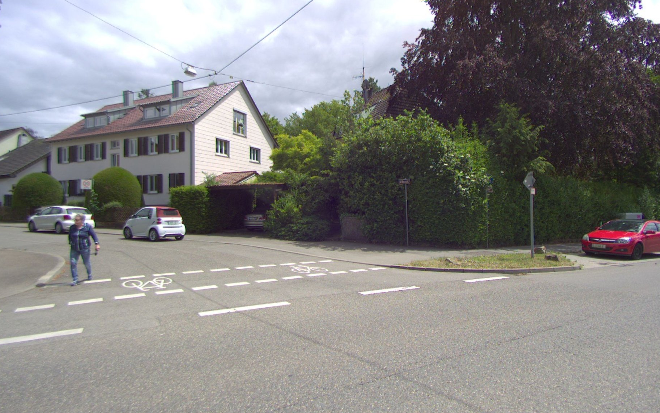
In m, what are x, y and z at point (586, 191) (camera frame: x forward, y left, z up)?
(19.31, -14.07, 0.78)

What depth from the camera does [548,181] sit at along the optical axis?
57.6ft

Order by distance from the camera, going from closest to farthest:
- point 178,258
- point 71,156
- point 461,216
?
point 178,258, point 461,216, point 71,156

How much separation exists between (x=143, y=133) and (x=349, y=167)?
62.5ft

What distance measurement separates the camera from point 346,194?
54.8ft

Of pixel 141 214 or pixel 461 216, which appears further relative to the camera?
pixel 141 214

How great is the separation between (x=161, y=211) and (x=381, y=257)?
35.6ft

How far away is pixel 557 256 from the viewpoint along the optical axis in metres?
11.3

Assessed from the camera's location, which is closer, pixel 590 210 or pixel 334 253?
pixel 334 253

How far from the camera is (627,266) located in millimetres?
10018

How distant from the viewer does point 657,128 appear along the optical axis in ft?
73.7

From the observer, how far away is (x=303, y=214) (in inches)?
694

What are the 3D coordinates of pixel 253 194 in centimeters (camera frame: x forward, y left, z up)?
(2456, 523, 82)

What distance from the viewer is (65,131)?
103ft

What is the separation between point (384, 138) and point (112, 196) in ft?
58.2

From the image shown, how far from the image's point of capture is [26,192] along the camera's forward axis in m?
26.5

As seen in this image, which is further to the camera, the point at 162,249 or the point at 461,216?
the point at 461,216

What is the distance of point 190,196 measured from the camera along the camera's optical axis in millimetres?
19587

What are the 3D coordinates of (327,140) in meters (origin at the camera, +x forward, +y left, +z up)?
(18.64, 0.10, 3.30)

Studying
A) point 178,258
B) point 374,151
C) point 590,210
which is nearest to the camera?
point 178,258

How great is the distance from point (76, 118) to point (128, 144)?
35.1ft

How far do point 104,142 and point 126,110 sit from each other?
3744 millimetres

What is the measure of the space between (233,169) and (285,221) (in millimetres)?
11152
